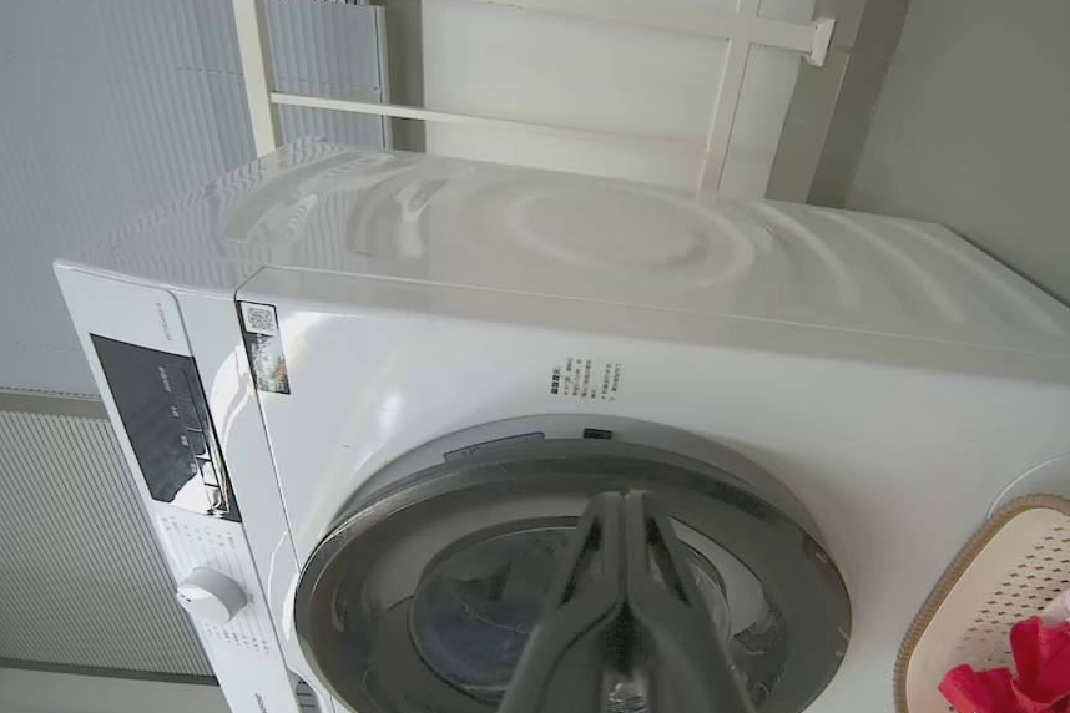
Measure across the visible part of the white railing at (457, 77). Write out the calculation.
Actual size: about 87.6 cm
Endpoints: (245, 77), (742, 77)
Apparent size = 742 - 245 = 497 px
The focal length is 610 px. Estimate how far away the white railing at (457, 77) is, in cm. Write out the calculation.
Depth = focal length * actual size / apparent size = 610 * 87.6 / 497 = 107.5 cm
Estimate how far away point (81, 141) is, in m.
1.183
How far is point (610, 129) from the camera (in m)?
1.218
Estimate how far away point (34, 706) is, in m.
1.900
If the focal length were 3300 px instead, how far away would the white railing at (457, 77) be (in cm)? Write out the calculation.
Depth = focal length * actual size / apparent size = 3300 * 87.6 / 497 = 581.6 cm
